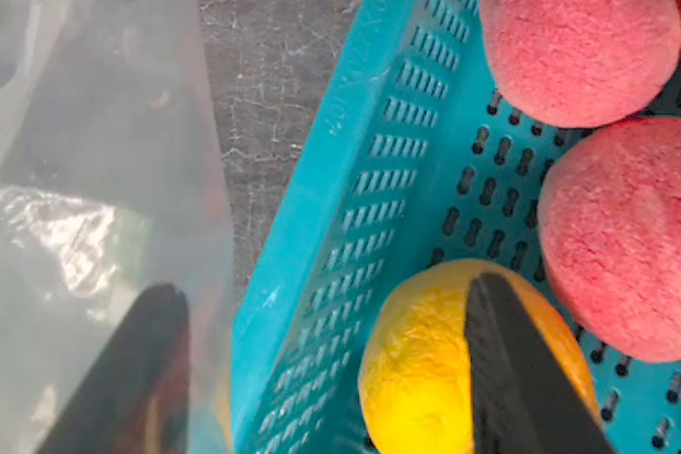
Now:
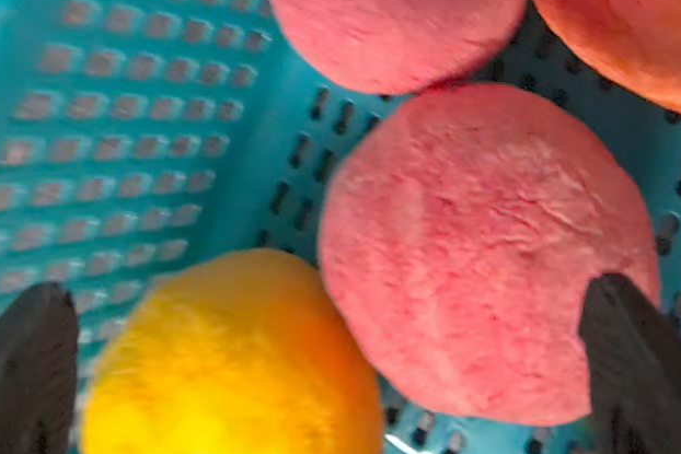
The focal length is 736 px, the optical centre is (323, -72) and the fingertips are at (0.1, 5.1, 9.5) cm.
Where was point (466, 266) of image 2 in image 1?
out of view
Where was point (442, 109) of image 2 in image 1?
[646, 135]
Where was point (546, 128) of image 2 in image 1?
out of view
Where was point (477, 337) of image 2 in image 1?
out of view
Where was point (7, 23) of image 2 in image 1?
[384, 82]
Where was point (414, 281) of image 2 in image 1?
[664, 258]
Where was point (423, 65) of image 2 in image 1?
[631, 103]
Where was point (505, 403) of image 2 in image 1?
out of view
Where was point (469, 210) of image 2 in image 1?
out of view
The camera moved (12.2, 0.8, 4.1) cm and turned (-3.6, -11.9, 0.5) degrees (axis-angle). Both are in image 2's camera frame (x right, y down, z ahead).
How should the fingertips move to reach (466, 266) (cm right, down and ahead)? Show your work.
Same point in image 1: out of view, so can't triangulate
Depth ≈ 14.4 cm
Right of the camera ≈ 2.8 cm
Down from the camera ≈ 6.2 cm
From the fingertips = (right, down, depth) - fingertips = (2.8, 6.2, 14.4) - (0.1, 5.1, 9.5) = (2.7, 1.1, 4.9) cm
Between the fingers? no
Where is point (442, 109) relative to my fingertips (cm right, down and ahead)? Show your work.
Same point in image 1: (646, 135)
Lens distortion: small
With the camera's turn undone = (646, 135) rotated by (3.6, 11.9, -0.5) degrees = (844, 104)
Shift in x = 844 - 442 = 402 px
Pixels from centre = 844 - 323 = 521 px
Depth = (focal length × move right - pixels from centre × move ahead) / shift = (736 × 12.2 - 521 × 4.1) / 402 = (8979.2 - 2136.1) / 402 = 6843.1 / 402 = 17.0 cm
Right of the camera ≈ 2.8 cm
Down from the camera ≈ 3.9 cm
From the fingertips = (right, down, depth) - fingertips = (2.8, 3.9, 17.0) - (0.1, 5.1, 9.5) = (2.7, -1.2, 7.5) cm
Between the fingers? no
